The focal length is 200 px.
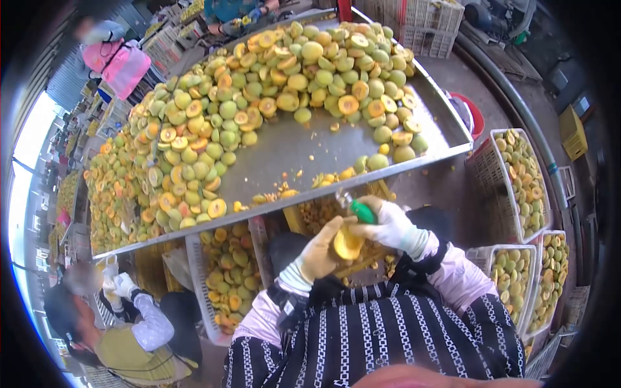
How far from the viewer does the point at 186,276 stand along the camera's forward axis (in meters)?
0.809

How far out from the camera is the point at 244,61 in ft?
1.761

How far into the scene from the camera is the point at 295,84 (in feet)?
1.825

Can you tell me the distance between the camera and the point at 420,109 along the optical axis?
0.545 metres

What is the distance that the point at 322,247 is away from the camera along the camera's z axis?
341mm

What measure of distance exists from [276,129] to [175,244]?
2.720 ft

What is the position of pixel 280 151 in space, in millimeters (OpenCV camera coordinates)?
(-87, -138, 618)

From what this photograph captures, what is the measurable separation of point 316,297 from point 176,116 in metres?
0.683

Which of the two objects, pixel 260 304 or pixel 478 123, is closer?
pixel 260 304

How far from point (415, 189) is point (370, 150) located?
0.487 meters

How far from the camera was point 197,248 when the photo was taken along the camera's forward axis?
0.782 metres

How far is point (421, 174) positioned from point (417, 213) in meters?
0.198

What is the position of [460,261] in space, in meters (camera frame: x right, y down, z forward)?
(0.264, 0.115, 0.252)

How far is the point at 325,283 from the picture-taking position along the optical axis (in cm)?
46.3

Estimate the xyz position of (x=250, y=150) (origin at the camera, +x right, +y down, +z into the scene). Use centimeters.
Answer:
(-20.2, -15.5, 66.2)

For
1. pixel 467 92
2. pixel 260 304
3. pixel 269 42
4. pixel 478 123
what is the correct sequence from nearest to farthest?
1. pixel 260 304
2. pixel 269 42
3. pixel 478 123
4. pixel 467 92

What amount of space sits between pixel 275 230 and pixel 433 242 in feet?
2.342

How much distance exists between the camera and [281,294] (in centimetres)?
32.4

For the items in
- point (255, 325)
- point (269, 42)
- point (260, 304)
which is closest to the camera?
point (255, 325)

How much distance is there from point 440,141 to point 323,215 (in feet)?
1.974

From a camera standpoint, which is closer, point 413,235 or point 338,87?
point 413,235

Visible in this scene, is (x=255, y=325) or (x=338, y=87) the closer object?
(x=255, y=325)

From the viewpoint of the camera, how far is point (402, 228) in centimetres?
29.8
